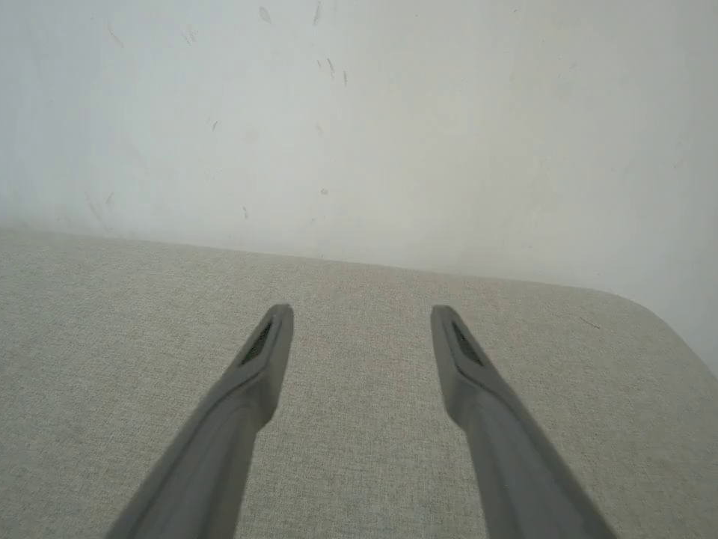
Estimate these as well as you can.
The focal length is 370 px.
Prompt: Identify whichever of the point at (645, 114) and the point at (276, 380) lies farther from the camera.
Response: point at (645, 114)

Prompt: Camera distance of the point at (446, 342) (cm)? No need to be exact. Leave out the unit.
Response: 9

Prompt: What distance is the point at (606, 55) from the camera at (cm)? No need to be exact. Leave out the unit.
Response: 41

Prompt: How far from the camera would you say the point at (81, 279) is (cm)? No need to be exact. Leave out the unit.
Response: 37

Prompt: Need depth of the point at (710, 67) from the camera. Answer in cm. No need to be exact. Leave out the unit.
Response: 41

